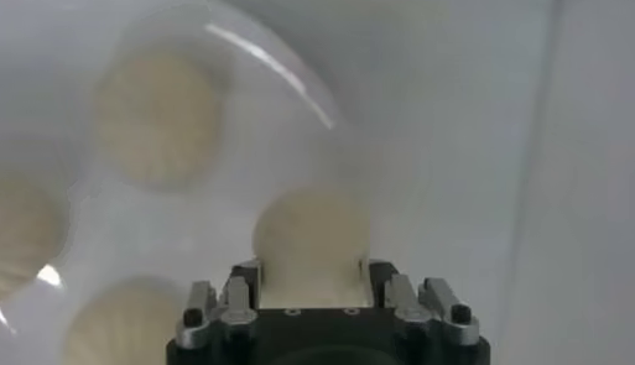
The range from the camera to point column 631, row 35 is 14.3 inches.
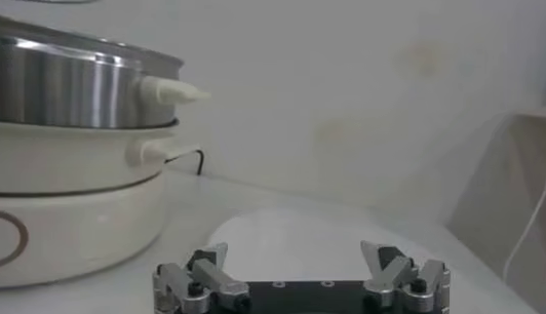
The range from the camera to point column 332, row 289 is 6.1 inches.
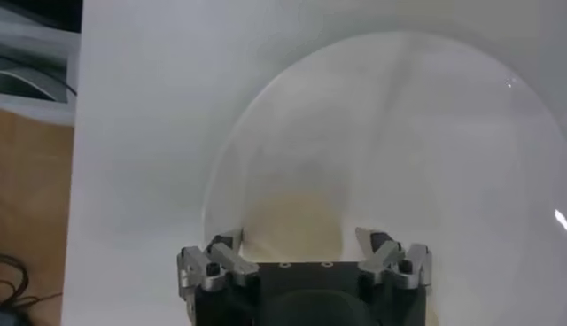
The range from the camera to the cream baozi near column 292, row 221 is 9.7 inches.
